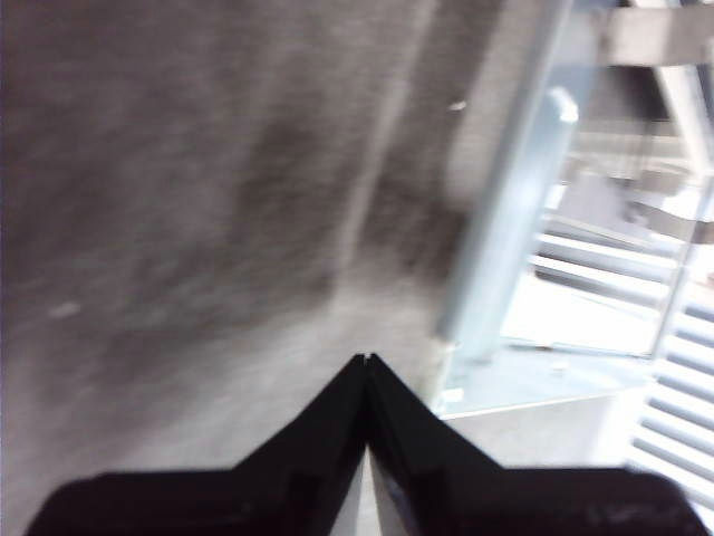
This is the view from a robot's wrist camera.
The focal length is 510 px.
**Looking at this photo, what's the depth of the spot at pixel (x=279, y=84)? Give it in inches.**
4.7 inches

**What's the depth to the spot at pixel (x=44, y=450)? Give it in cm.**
10.3 centimeters

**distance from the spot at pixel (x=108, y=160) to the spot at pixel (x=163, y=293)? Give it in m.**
0.031 meters

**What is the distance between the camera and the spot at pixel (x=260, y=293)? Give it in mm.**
133 millimeters

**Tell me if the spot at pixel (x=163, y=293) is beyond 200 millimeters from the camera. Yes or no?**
no

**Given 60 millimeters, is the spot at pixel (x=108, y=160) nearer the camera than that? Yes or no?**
no

